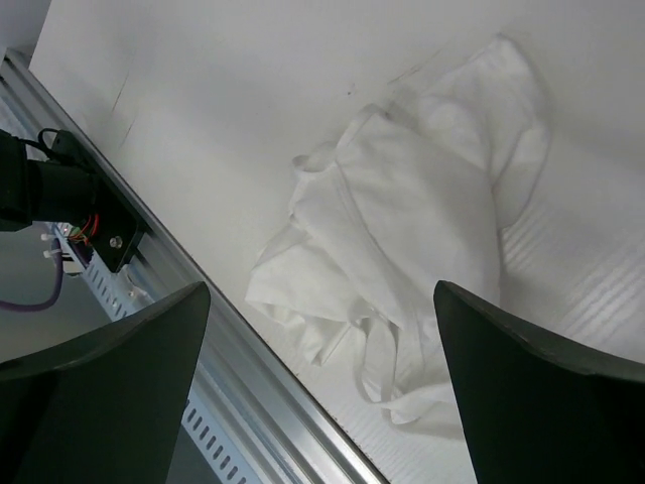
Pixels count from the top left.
> Point to the cloth, then give the depth in centimetres.
column 403, row 221, 24cm
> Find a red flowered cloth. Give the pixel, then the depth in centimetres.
I can't tell, because I don't see any red flowered cloth.
